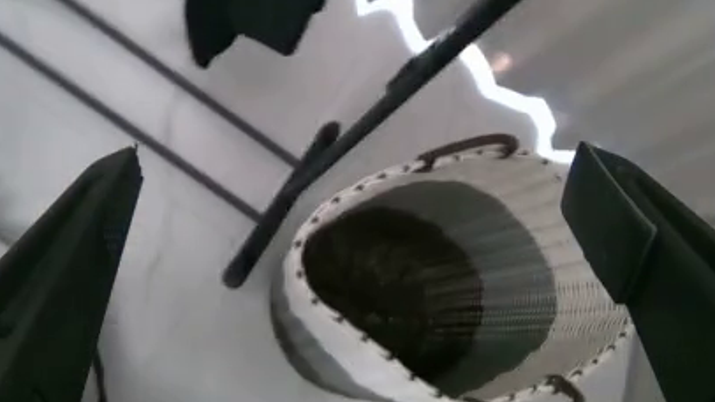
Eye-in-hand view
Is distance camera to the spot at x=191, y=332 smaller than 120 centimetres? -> yes
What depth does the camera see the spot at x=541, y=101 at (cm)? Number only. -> 147.6
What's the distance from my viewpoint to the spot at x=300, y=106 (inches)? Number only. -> 46.8
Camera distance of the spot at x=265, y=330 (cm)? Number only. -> 102.3
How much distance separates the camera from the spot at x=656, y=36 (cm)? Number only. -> 120.1
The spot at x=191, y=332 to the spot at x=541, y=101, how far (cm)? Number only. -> 102.5
